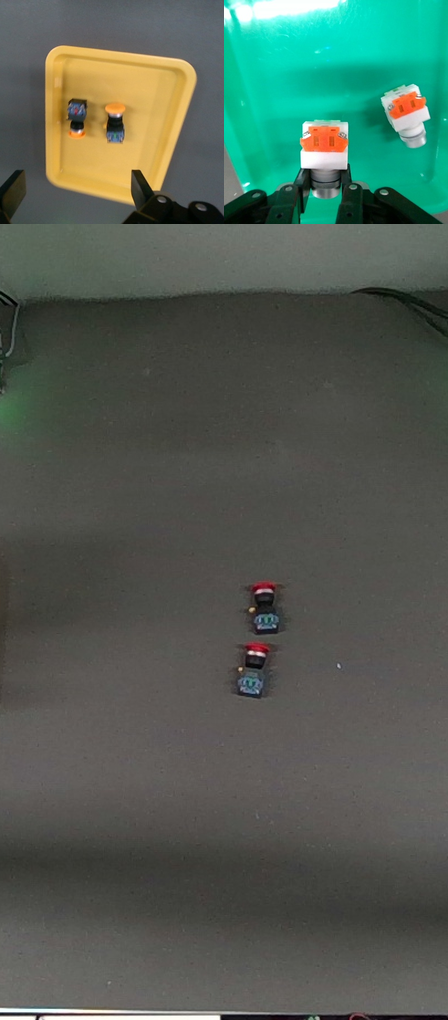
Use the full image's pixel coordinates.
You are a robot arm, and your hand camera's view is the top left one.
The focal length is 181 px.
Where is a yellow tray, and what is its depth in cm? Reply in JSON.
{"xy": [146, 79], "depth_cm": 33.8}
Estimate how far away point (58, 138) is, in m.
0.42
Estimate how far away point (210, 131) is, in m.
0.35
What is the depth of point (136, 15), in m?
0.30
